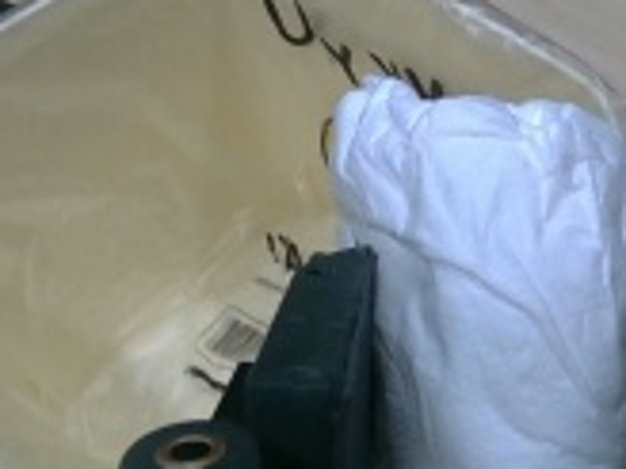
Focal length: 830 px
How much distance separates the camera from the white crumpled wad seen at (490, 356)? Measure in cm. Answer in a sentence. Looking through the camera, the white crumpled wad seen at (490, 356) is about 9.0 cm away.
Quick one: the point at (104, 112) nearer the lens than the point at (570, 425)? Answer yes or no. no
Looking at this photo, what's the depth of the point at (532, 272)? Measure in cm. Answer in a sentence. The camera depth at the point at (532, 272) is 9.1 cm.
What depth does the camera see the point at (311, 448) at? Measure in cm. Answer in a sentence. Relative to the camera, the point at (311, 448) sits at a depth of 7.3 cm.
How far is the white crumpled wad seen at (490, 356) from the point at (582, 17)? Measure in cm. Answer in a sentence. The white crumpled wad seen at (490, 356) and the point at (582, 17) sit about 37.0 cm from each other.
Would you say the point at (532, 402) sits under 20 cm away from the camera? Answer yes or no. yes
